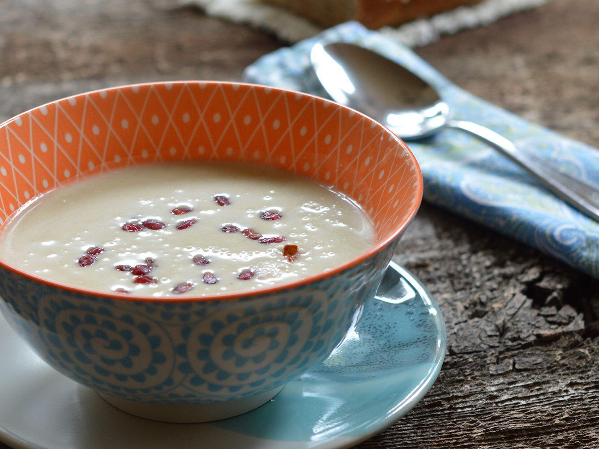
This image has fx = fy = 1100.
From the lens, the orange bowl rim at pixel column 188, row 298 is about 315 millimetres away.
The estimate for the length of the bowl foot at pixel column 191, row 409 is 58 millimetres.
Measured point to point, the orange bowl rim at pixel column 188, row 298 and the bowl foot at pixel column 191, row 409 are 59 millimetres apart.
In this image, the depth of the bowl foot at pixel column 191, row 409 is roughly 359 millimetres.
